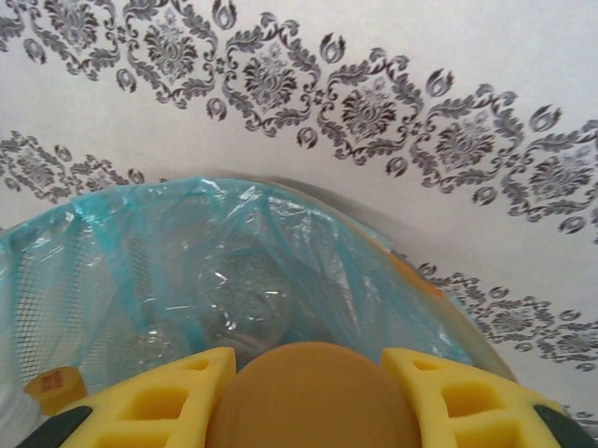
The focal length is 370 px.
quick q: the surface at 391,200 farther from cam than the surface at 505,391? (yes/no)
Yes.
i need the depth for the surface at 266,362
81 mm.
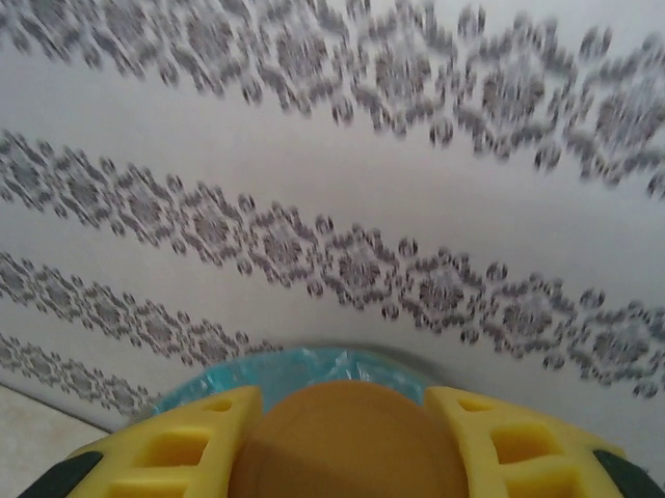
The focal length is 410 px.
quick q: the surface at 537,67 farther from cam than the surface at 527,310? (yes/no)
No.
i need the depth for the surface at 619,139
209 mm.
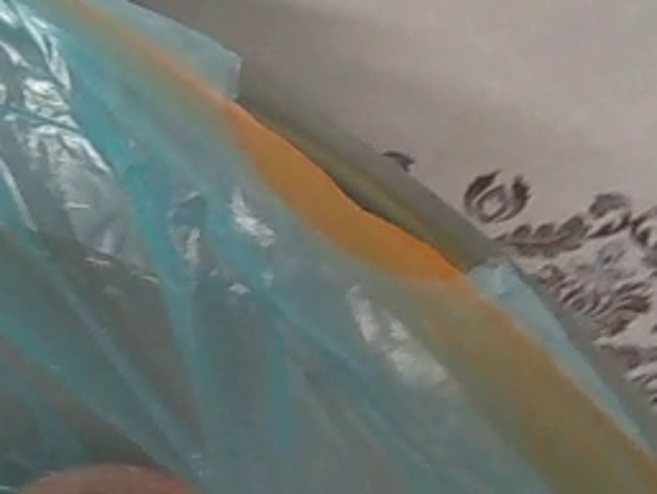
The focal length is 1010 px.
quick q: the surface at 522,52 farther from cam than the surface at 632,213? (yes/no)
No.
i need the depth for the surface at 246,6
185 mm.
